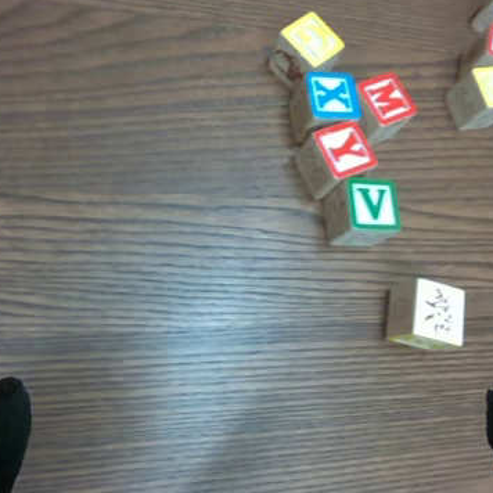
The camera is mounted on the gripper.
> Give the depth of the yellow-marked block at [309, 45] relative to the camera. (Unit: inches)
I'd say 10.3 inches.
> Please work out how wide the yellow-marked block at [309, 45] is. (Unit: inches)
My estimate is 1.6 inches.
